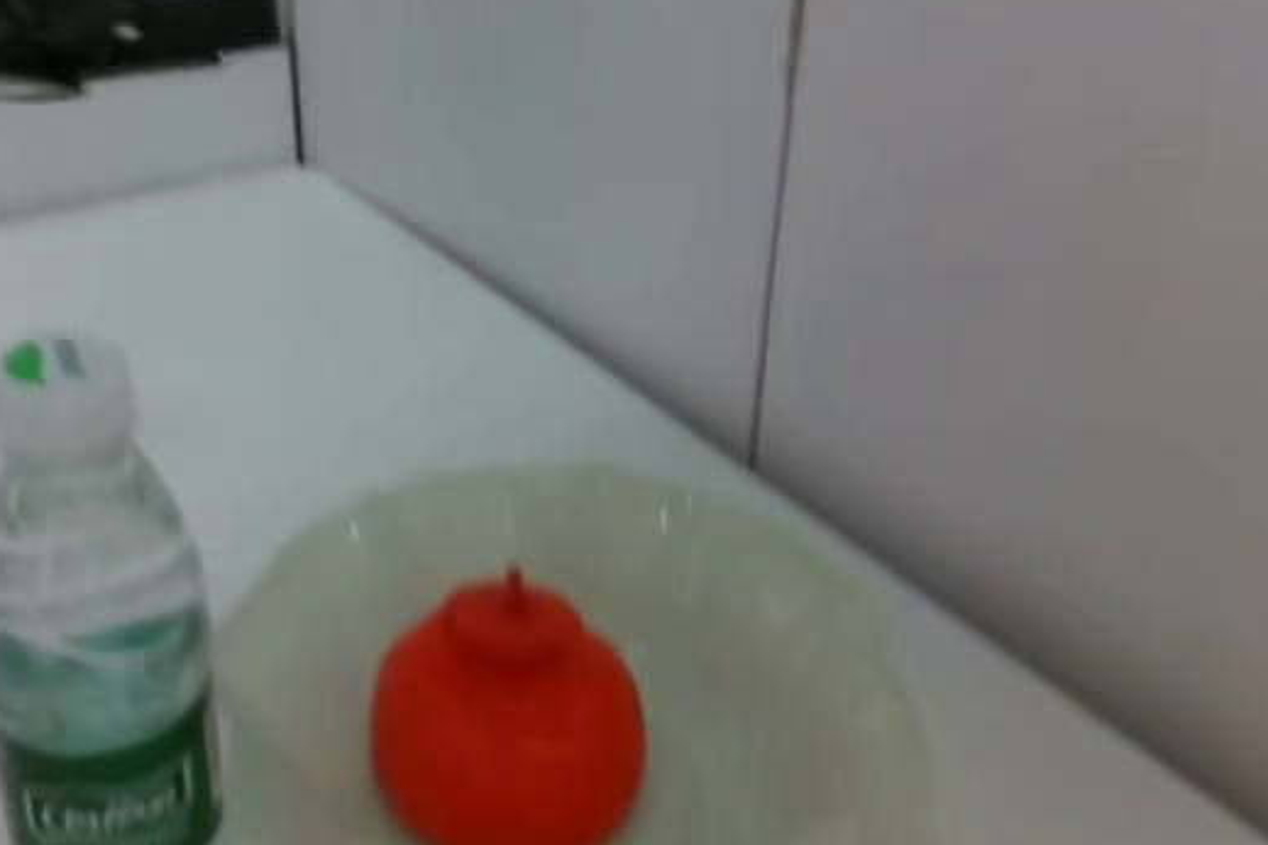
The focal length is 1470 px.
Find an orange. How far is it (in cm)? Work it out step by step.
Location: (509, 726)
Opposite edges: (404, 633), (610, 838)
Apparent size = √((610 - 404)² + (838 - 633)²) = 291 px
Actual size ≈ 8.8 cm
Depth = focal length · actual size / apparent size = 1470 · 8.8 / 291 = 44.5 cm
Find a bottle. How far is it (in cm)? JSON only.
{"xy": [98, 670], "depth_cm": 37.6}
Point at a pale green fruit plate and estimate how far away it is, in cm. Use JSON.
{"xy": [807, 675], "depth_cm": 49.0}
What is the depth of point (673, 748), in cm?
49.4
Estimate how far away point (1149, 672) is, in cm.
52.3
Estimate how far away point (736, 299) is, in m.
0.656
